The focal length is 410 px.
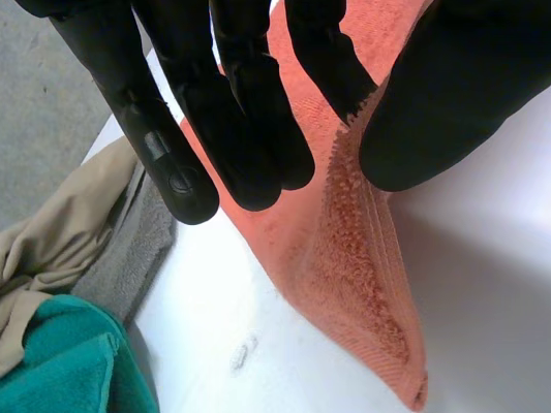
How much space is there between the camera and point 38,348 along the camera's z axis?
0.349 m

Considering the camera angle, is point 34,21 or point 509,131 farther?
point 34,21

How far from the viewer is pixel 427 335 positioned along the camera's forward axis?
19.1 centimetres

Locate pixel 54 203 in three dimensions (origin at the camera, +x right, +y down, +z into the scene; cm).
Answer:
(-21.6, -0.2, 40.6)

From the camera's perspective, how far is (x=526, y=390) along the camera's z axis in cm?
15.8

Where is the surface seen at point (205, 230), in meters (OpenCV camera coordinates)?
(-0.060, 0.021, 0.352)

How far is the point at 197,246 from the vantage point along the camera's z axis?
34.9 centimetres

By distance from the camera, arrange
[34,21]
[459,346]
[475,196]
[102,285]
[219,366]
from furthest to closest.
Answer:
1. [34,21]
2. [102,285]
3. [219,366]
4. [475,196]
5. [459,346]

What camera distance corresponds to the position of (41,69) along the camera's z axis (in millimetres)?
647

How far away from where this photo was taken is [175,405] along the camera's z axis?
0.935ft

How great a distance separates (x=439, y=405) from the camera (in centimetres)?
17.5

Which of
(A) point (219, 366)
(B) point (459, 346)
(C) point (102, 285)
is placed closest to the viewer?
(B) point (459, 346)

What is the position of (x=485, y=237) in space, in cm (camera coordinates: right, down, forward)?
(10.4, 1.6, 19.4)

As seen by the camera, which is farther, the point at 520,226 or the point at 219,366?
the point at 219,366

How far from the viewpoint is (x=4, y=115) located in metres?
0.638

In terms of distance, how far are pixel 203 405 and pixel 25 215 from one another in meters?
0.574

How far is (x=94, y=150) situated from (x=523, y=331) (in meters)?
0.684

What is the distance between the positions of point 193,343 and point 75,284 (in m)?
0.177

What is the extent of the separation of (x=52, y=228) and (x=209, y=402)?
9.56 inches

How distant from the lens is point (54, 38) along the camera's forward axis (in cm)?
64.6

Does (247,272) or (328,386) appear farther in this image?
(247,272)

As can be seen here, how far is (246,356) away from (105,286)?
0.169m
